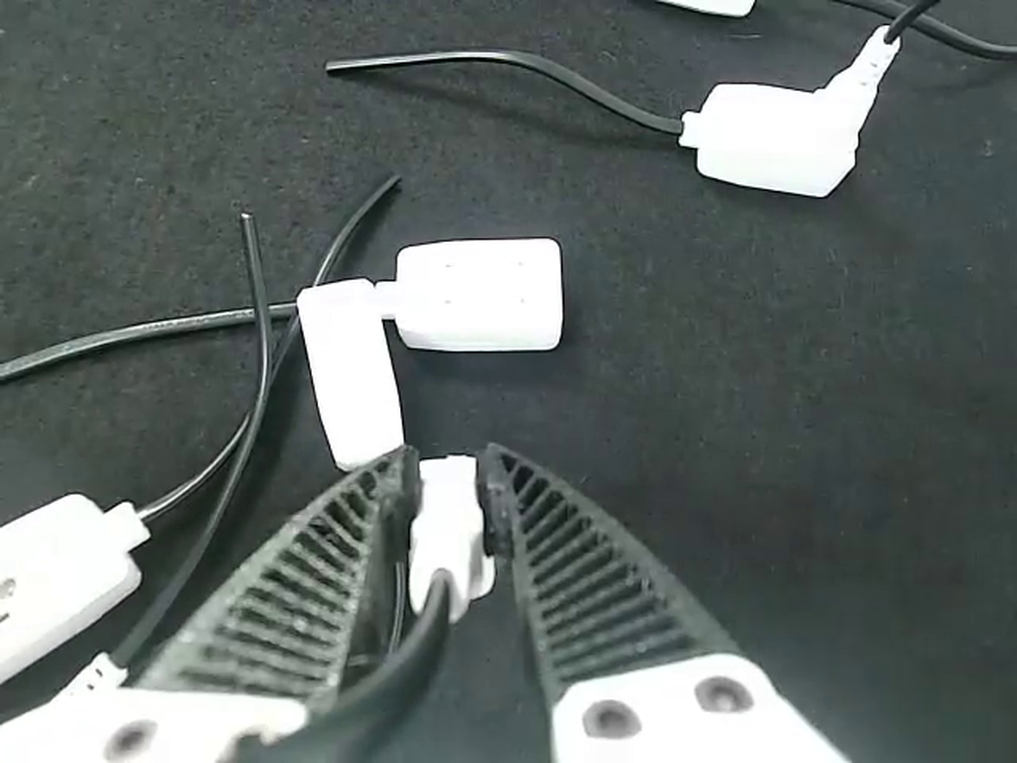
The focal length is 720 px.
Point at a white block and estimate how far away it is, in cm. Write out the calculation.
Position in the image: (477, 294)
Edge pixels: (469, 240), (469, 352)
Apparent size = 352 - 240 = 112 px
True size ≈ 3.3 cm
Depth = focal length * true size / apparent size = 720 * 3.3 / 112 = 21.2 cm
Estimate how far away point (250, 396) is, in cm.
21.4
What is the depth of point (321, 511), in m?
0.114
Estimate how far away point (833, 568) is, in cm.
21.3
